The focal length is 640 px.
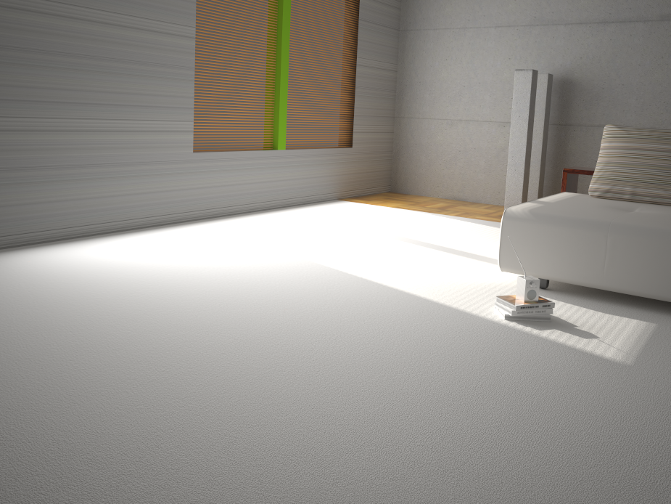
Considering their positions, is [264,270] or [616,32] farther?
[616,32]

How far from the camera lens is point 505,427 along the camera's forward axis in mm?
2396

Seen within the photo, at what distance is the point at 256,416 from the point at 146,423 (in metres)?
0.38

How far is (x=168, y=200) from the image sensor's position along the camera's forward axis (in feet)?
19.4

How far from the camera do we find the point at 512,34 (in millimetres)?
7978

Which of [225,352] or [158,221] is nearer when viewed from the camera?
[225,352]

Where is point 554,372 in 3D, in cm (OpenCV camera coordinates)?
(98, 53, 293)

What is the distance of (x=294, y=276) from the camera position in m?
4.35

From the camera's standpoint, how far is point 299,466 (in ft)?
6.80

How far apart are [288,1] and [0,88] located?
3.39 metres

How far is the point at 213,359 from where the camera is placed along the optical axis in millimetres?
2880

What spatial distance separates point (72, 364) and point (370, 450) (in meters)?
1.36

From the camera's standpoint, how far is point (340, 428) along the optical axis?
232cm

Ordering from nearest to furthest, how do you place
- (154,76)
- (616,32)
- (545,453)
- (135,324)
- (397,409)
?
(545,453), (397,409), (135,324), (154,76), (616,32)

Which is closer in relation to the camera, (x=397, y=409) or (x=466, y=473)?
(x=466, y=473)

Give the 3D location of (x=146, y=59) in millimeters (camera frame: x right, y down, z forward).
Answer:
(-1642, -1665, 5419)

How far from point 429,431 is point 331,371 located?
0.60m

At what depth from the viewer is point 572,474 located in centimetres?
211

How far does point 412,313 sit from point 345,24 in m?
5.31

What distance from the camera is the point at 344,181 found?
327 inches

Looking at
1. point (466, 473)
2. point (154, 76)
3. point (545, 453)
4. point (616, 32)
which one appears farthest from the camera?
point (616, 32)

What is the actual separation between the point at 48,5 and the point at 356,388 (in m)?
3.80

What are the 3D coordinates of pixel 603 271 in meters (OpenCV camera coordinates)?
(1.66, 0.12, 4.01)
